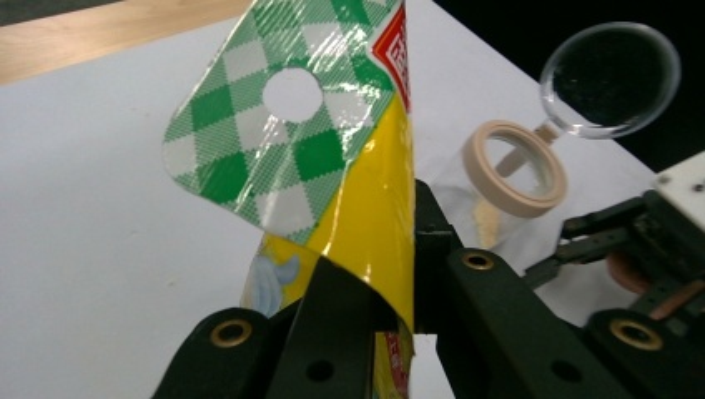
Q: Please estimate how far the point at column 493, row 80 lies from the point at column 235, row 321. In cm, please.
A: 50.1cm
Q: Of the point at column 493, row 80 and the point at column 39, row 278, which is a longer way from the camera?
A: The point at column 493, row 80
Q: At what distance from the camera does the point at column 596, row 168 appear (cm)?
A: 44.3cm
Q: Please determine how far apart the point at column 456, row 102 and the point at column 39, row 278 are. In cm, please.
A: 41.6cm
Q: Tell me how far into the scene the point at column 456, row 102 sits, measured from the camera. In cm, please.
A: 43.2cm
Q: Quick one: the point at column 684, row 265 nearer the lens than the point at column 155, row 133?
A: Yes
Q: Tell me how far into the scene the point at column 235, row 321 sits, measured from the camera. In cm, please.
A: 6.1cm
